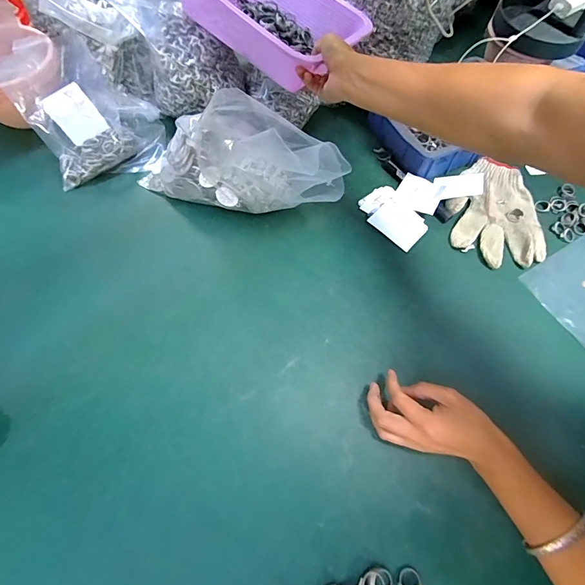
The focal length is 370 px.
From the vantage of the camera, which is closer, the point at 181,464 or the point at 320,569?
the point at 320,569

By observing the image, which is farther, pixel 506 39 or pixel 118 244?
pixel 506 39

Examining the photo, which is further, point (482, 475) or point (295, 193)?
point (295, 193)

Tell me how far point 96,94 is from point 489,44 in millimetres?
677

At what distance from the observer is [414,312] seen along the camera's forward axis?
487mm

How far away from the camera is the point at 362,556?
38.4 centimetres

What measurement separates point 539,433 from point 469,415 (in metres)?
0.112

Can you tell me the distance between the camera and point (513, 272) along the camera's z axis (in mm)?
521

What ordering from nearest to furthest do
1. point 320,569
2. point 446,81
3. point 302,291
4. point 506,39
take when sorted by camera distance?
point 446,81 < point 320,569 < point 302,291 < point 506,39

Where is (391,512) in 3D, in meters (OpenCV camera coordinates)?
(0.105, 0.227, 0.403)

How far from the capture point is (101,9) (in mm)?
531

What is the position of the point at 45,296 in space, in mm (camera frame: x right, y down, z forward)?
(-319, 2, 495)

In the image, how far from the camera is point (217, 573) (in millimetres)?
380

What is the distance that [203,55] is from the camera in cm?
53.7

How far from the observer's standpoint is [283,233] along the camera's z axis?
21.09 inches

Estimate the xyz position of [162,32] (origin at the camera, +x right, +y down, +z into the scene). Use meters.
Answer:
(-0.190, -0.386, 0.522)

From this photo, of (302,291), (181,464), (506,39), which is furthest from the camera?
(506,39)

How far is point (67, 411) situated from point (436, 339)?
1.460ft

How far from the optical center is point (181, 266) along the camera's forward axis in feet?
1.696

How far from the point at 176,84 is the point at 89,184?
0.660 feet

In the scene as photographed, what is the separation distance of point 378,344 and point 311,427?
0.131m

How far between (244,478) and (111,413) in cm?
16.7

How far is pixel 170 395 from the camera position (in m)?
0.447
